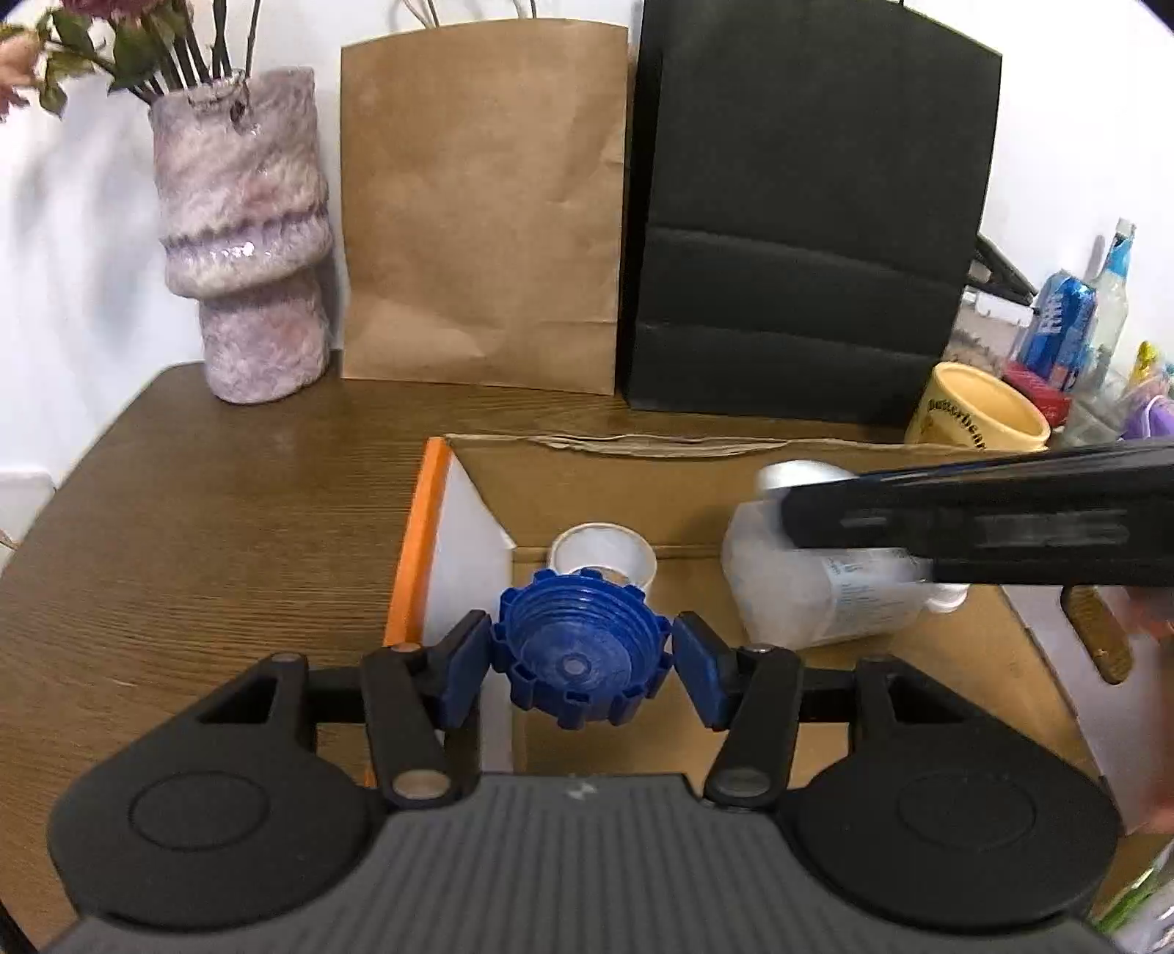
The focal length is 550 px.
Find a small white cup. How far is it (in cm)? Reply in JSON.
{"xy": [603, 546], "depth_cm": 23.7}
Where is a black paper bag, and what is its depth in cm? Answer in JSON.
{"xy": [799, 213], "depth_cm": 30.1}
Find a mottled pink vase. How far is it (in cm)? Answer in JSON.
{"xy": [246, 234], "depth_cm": 27.6}
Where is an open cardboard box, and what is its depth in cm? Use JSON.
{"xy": [660, 446], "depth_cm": 23.0}
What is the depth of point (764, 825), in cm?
5.1
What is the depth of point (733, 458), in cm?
23.7
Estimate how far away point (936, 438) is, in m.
0.302
